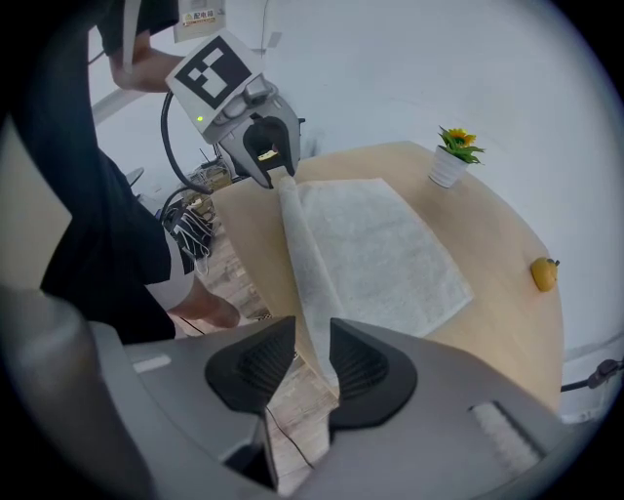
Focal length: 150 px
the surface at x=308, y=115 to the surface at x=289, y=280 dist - 67.0 in
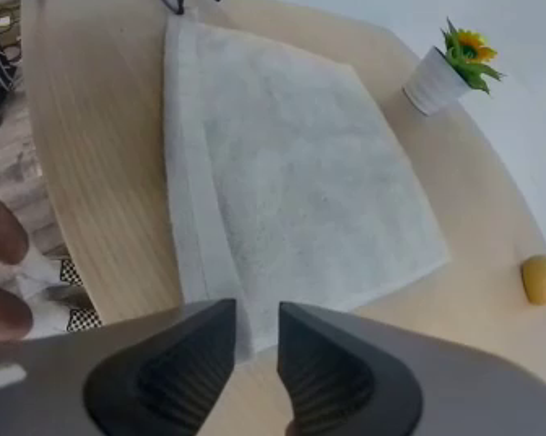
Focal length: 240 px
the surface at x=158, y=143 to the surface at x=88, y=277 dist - 3.6 in
